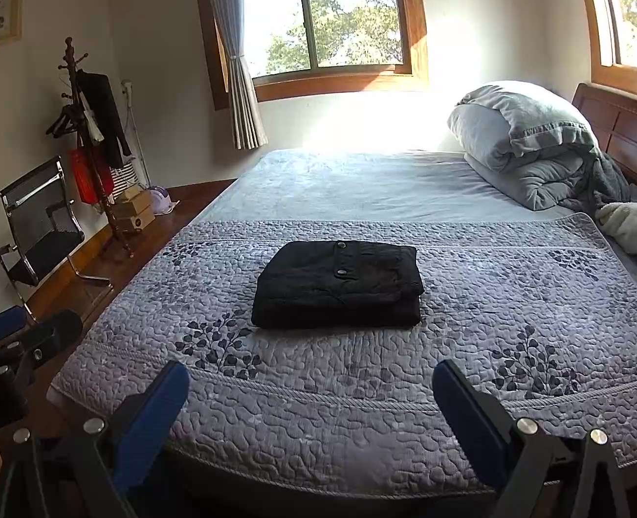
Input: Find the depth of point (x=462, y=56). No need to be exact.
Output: Somewhere near 165 centimetres.
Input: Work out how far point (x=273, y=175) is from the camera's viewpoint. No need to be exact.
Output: Roughly 143 centimetres from the viewpoint.
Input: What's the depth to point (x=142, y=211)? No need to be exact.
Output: Roughly 229 centimetres.
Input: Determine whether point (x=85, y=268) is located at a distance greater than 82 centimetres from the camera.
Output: yes
